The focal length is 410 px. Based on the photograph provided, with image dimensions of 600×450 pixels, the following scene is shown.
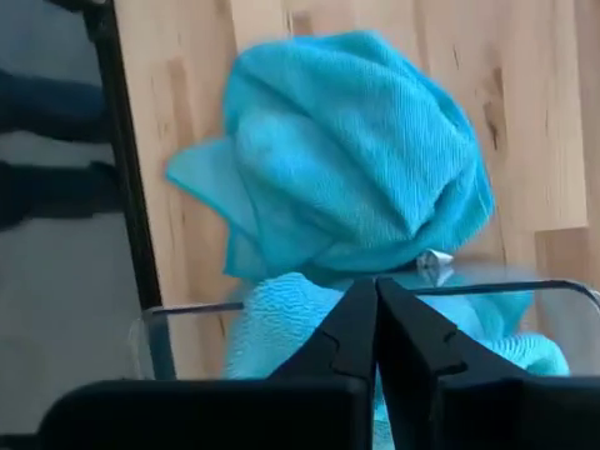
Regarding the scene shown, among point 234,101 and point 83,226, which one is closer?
point 234,101

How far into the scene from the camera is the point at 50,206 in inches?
43.52

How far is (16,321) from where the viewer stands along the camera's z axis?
5.143ft

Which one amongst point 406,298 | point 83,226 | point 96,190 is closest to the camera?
point 406,298

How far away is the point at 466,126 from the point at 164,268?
25.2cm

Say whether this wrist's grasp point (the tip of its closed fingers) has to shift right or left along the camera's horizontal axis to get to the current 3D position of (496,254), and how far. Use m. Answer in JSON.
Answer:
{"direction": "right", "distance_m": 0.111}

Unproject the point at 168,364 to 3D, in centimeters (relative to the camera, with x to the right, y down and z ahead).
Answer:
(-10.8, 11.6, 34.8)

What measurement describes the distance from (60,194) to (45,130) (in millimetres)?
171

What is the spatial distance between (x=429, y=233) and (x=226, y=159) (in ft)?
0.51

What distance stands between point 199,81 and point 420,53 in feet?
0.53

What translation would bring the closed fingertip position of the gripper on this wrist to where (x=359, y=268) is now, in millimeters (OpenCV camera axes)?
(19, 10, 161)

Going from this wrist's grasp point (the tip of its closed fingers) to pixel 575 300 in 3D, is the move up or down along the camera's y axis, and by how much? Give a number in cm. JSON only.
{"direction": "down", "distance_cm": 3.1}

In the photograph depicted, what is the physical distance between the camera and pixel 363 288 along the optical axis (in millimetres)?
95

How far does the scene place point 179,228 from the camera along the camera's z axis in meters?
0.33

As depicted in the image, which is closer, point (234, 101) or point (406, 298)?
point (406, 298)

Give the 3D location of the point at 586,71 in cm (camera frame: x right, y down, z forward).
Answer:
(17.6, -9.4, 23.2)

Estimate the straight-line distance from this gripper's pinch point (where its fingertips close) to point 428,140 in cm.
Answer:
13.7

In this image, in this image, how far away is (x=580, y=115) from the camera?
23.5 cm

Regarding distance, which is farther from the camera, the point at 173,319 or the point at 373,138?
the point at 173,319

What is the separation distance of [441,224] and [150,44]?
0.26m

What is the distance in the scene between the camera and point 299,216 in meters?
0.27

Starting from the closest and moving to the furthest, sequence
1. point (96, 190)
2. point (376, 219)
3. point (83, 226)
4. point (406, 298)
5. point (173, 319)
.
point (406, 298) → point (376, 219) → point (173, 319) → point (96, 190) → point (83, 226)

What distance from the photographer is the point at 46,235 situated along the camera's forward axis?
1.47 m

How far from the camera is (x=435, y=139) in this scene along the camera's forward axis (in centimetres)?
21.7

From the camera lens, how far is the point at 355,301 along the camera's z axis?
0.286 feet

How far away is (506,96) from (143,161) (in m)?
0.27

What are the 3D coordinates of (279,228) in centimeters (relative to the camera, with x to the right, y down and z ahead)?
(-1.3, 0.2, 28.2)
